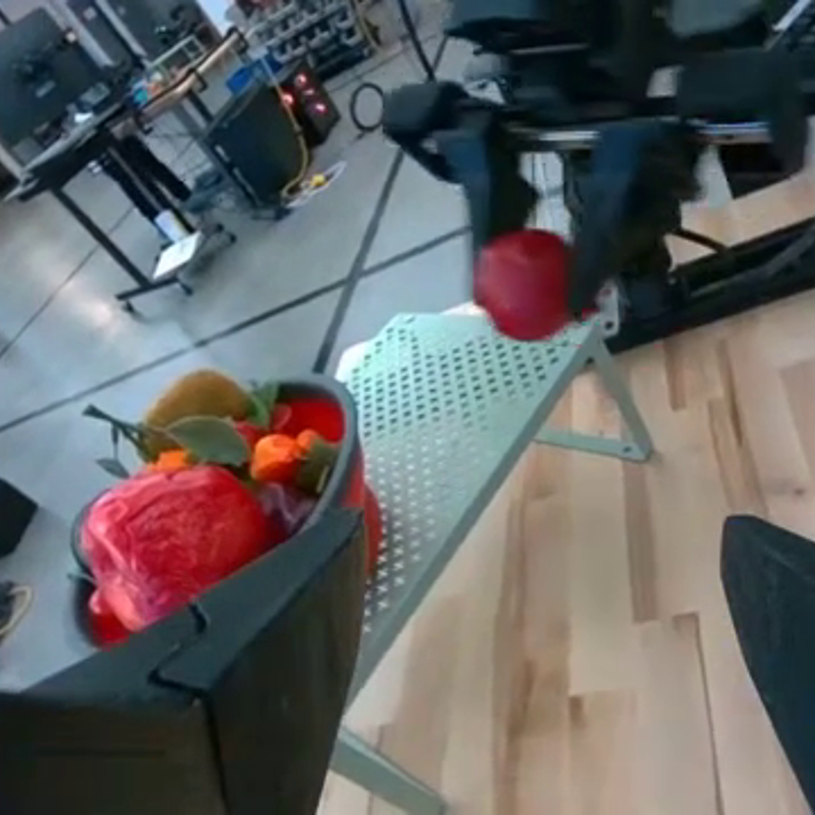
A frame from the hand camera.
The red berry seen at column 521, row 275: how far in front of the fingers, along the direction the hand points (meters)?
0.206 m
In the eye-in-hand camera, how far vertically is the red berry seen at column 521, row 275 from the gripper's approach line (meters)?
Up 0.006 m
